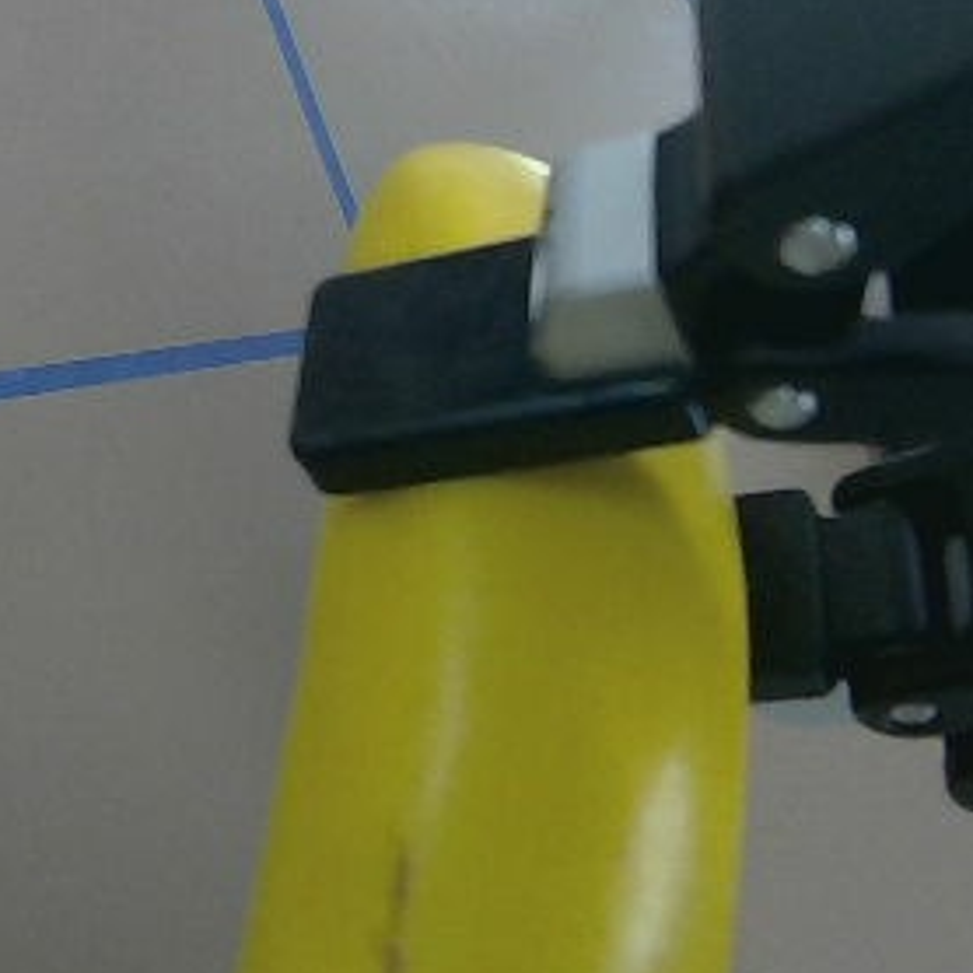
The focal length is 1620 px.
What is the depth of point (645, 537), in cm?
16.8
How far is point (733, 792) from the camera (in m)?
0.163
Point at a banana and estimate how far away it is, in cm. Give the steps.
Pixel: (505, 827)
Opposite edges: (281, 775), (743, 775)
Apparent span = 743 − 281 = 462 px
Real span ≈ 4.6 cm
Depth = focal length × real span / apparent span = 1620 × 4.6 / 462 = 16.1 cm
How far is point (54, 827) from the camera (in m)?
0.496
